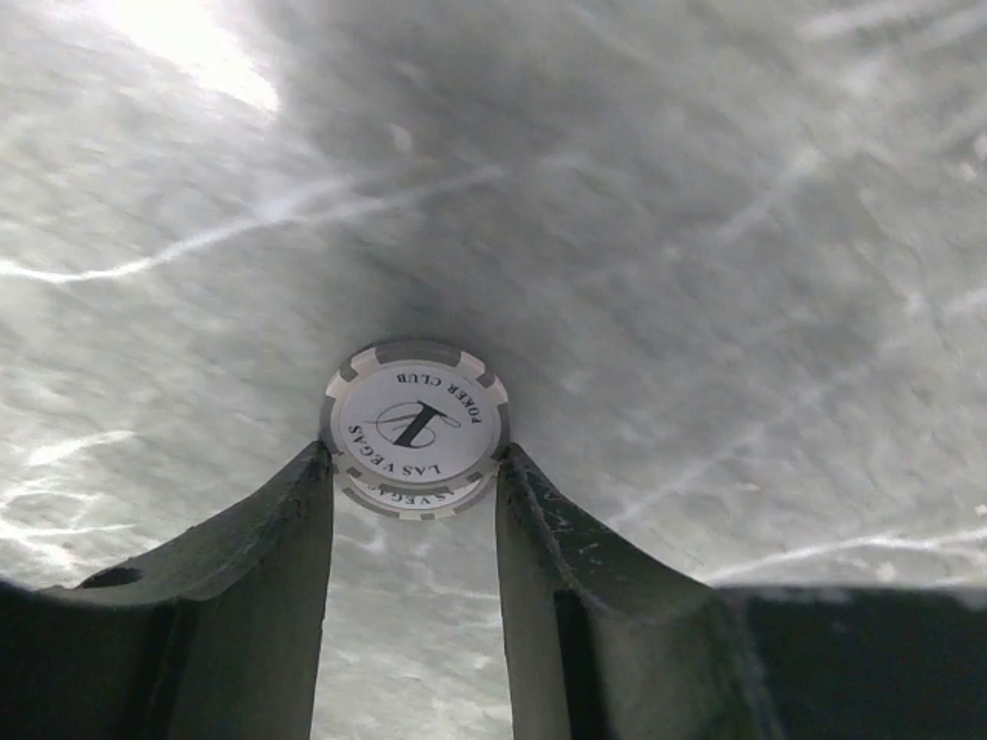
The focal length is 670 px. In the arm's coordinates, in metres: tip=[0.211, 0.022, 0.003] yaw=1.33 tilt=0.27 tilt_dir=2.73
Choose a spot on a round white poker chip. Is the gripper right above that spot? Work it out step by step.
Round white poker chip: at (418, 421)
Where the gripper would land: (419, 452)
Gap right in the image ≈ 0.000 m
Gap up in the image ≈ 0.012 m
Image right, in the arm's axes = (cos(yaw), sin(yaw)) = (cos(1.33), sin(1.33)) = (0.238, 0.971)
Image up, in the arm's axes = (-sin(yaw), cos(yaw)) = (-0.971, 0.238)
Move = gap right × image right + gap up × image up = 0.000 × (0.238, 0.971) + 0.012 × (-0.971, 0.238) = (-0.012, 0.003) m
New position = tip + move = (0.211, 0.022) + (-0.012, 0.003) = (0.199, 0.025) m
Distance to move = √((-0.012)² + 0.003²) = 0.012 m
Lined up (within 0.02 m)? 0.012 < 0.02, so yes
